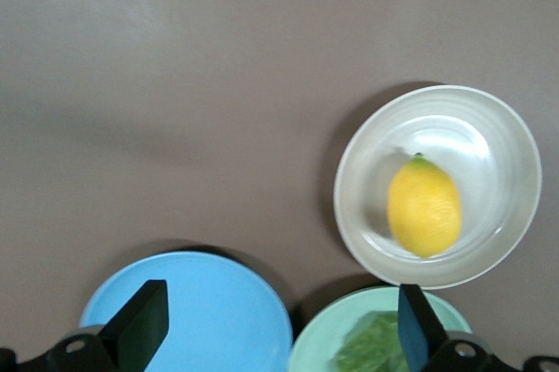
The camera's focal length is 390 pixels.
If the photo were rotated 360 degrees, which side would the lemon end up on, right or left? right
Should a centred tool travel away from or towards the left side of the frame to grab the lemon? away from
